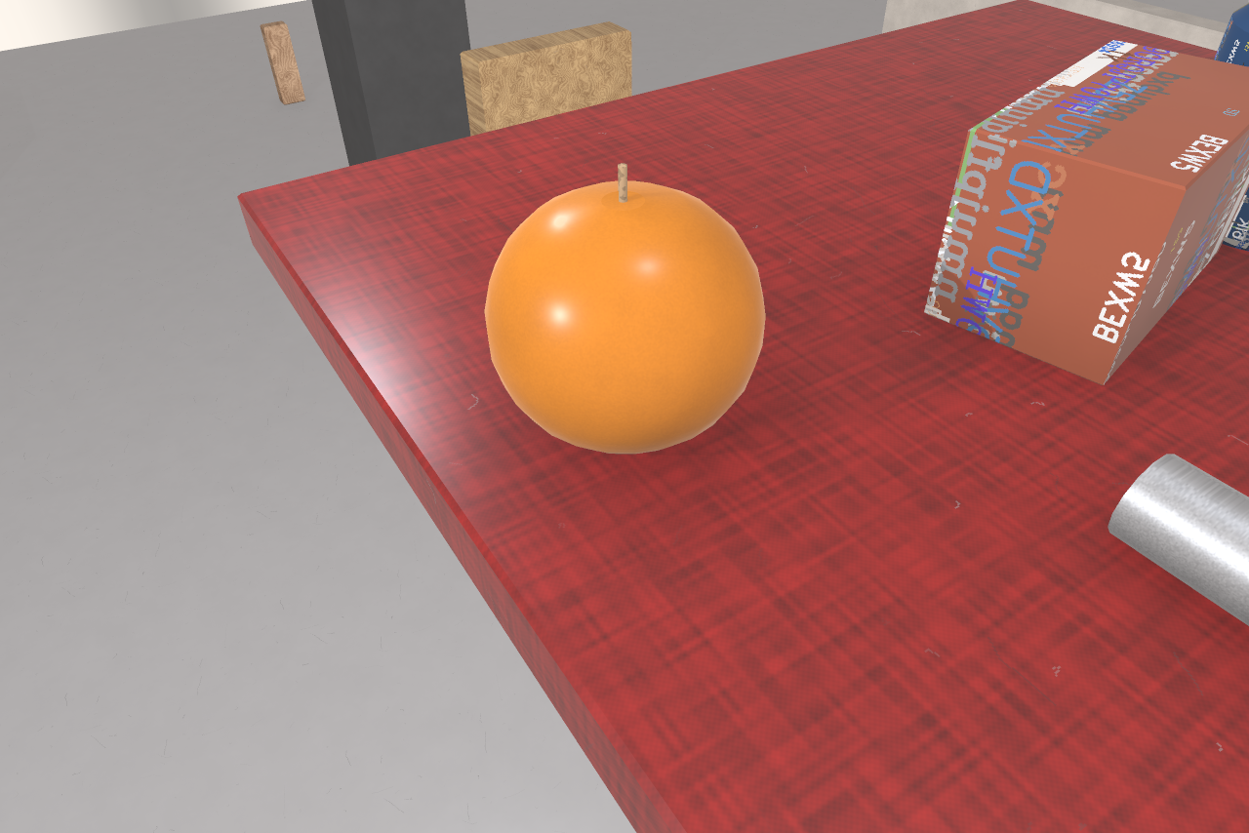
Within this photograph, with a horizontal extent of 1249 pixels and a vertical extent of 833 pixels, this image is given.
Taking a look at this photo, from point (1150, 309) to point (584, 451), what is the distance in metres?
0.201

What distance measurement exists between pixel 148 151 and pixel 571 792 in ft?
8.337

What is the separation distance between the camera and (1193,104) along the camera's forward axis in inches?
11.83

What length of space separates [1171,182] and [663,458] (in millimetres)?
169

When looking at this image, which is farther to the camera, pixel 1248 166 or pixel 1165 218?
pixel 1248 166

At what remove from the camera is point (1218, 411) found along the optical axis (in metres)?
0.289

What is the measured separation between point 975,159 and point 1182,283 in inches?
4.17

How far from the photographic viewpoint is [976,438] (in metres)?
0.280

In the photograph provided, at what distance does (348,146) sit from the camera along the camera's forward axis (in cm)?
202.1

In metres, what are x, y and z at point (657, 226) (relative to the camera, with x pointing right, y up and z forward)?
(0.009, 0.050, 0.234)

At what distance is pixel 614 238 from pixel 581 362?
34 millimetres

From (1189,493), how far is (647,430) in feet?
0.460

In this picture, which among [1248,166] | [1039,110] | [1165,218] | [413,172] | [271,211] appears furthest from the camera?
[413,172]

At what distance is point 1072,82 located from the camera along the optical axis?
0.319 m

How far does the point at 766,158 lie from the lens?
0.445 m

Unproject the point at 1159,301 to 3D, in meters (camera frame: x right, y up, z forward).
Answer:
(0.188, 0.040, 0.309)

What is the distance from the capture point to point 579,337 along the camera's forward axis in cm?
22.8

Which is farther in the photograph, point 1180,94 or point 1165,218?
point 1180,94

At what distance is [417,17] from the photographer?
5.734 ft

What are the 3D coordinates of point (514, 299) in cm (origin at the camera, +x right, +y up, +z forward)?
(-3.0, 3.1, 23.7)

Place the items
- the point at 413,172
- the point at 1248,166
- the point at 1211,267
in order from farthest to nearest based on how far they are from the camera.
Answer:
the point at 413,172 > the point at 1211,267 > the point at 1248,166

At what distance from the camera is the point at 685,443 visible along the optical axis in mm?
280
